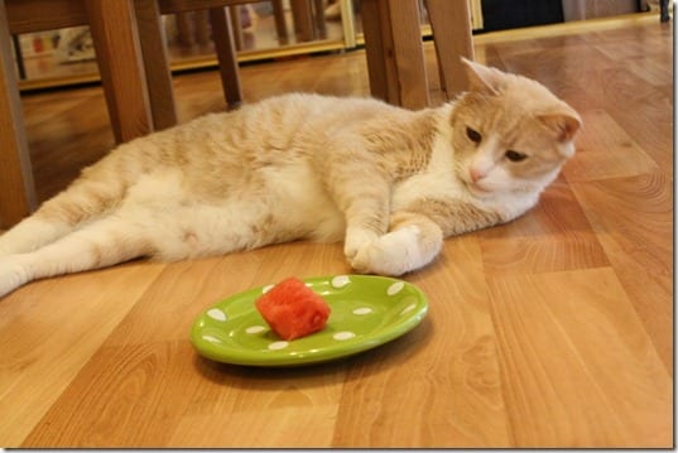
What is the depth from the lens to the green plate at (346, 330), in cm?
126.5
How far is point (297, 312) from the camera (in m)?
1.25
